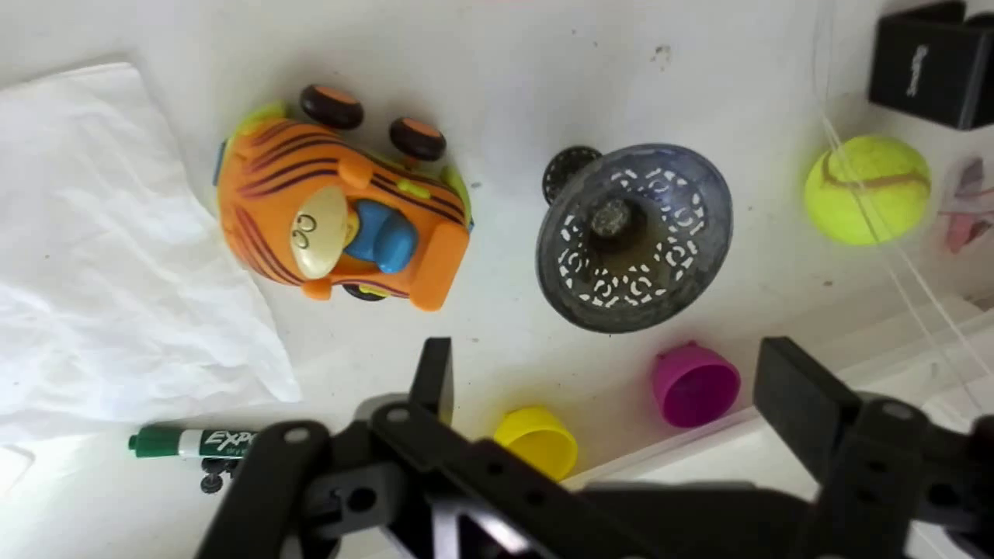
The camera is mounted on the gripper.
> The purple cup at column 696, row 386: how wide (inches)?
2.3 inches
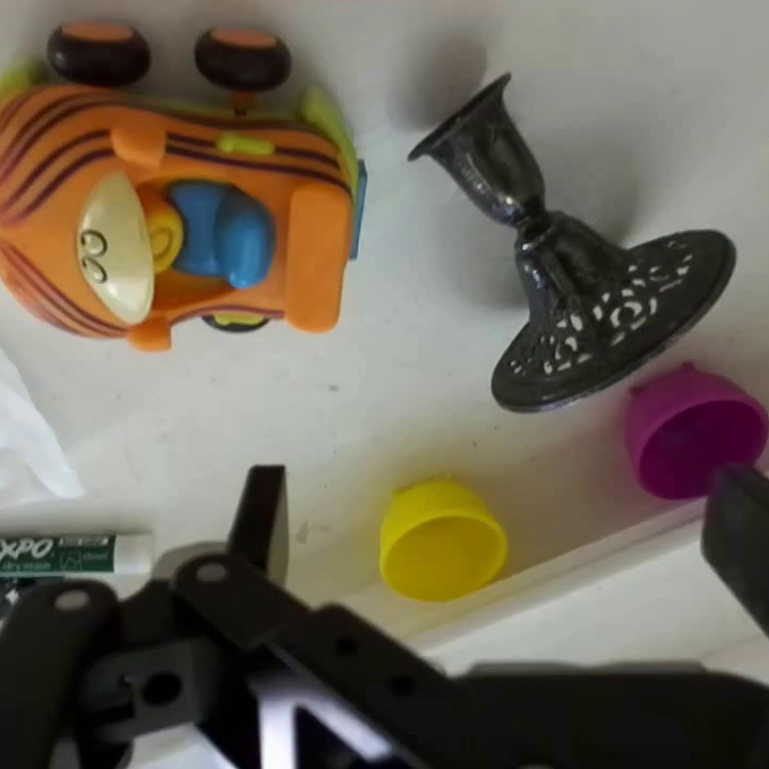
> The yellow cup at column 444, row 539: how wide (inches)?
2.3 inches
